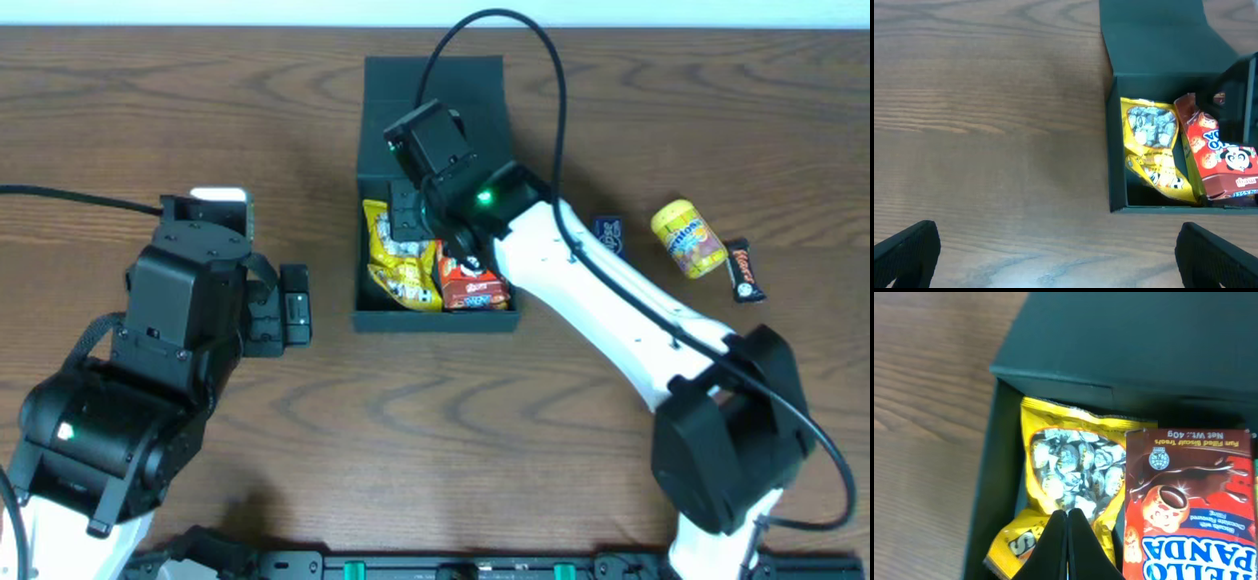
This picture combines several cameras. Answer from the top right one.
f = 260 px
Q: how far the container at <1119, 161> from gripper fingers
A: 25.7 cm
